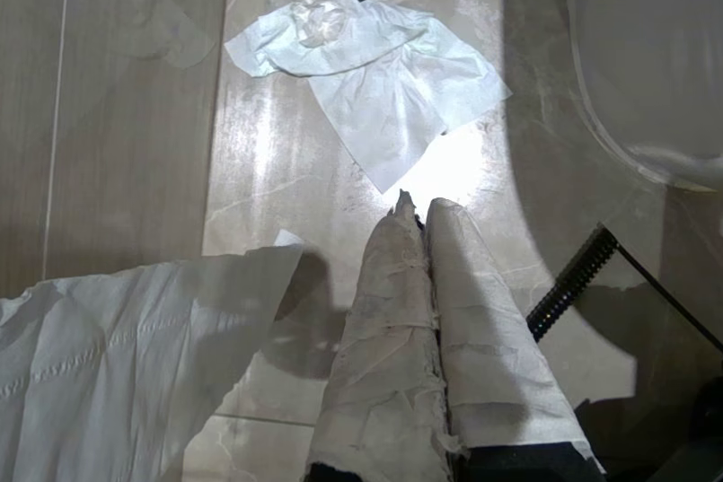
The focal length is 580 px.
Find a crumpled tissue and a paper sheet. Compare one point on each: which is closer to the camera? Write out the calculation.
Crumpled tissue: pixel (366, 75), depth ≈ 57.4 cm
Paper sheet: pixel (15, 391), depth ≈ 13.1 cm
Compare the depths: 13.1 < 57.4
Closer: paper sheet
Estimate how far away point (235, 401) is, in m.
0.599
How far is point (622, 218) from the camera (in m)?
0.593
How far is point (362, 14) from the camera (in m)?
0.562
